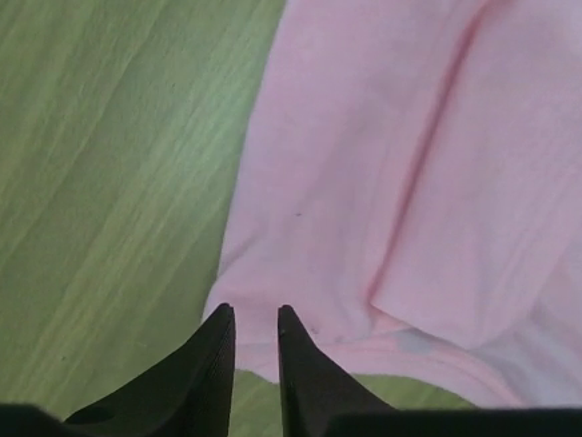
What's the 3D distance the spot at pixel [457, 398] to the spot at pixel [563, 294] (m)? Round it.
The segment joining the spot at pixel [457, 398] and the spot at pixel [563, 294] has a length of 0.08 meters.
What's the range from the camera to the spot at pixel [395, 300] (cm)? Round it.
The distance between the lens and the spot at pixel [395, 300] is 26 centimeters.
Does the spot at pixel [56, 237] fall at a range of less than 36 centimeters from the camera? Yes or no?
Yes
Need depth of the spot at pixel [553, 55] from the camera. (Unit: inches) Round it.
The z-distance from the camera to the spot at pixel [553, 55] is 9 inches.
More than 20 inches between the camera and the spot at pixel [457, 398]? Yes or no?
No
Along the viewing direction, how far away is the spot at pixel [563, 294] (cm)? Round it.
The spot at pixel [563, 294] is at a depth of 25 centimeters.
